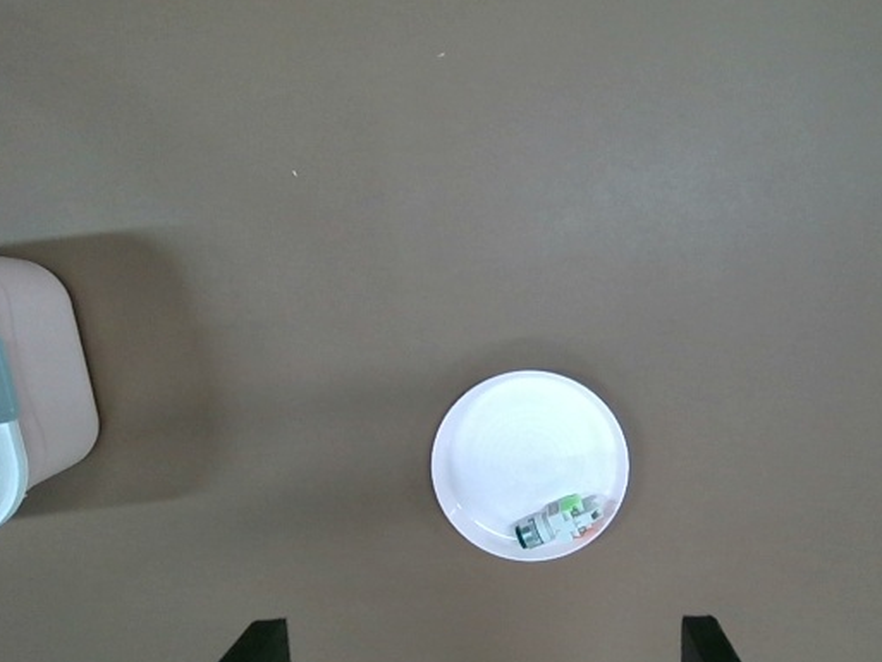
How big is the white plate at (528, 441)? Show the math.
Physical size ≈ 18.4 cm
Edges: (432, 466), (628, 466)
Size in pixels = 628 − 432 = 196 px
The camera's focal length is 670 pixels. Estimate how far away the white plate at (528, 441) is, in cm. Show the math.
Depth = focal length × physical size ÷ size in pixels = 670 × 18.4 ÷ 196 = 62.9 cm
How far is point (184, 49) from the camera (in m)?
0.580
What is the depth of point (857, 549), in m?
0.646
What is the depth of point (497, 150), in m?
0.590
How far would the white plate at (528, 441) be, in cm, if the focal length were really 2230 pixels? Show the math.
Depth = focal length × physical size ÷ size in pixels = 2230 × 18.4 ÷ 196 = 209.3 cm
